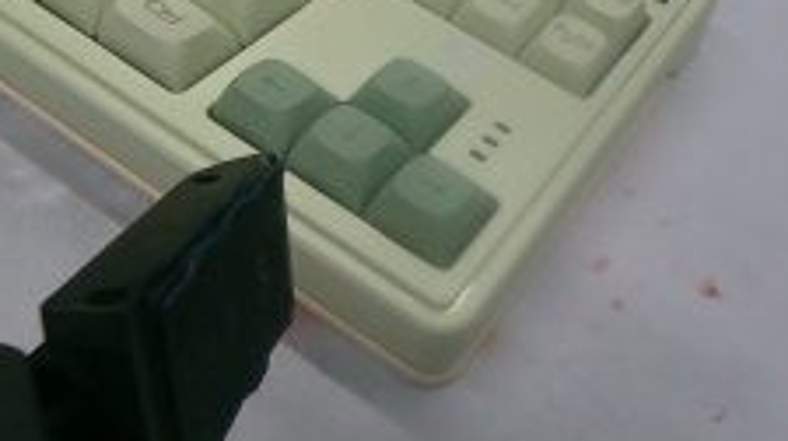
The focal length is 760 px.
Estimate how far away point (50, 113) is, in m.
0.157
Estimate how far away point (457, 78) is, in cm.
17.0
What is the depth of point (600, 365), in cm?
16.1
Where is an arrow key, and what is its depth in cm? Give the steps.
Pixel: (355, 152)
Edges: (318, 188), (377, 119)
Apparent size = sqrt((377 - 318)**2 + (188 - 119)**2) = 91 px
Actual size ~ 1.7 cm
Distance from the camera = focal length * actual size / apparent size = 760 * 1.7 / 91 = 14.2 cm
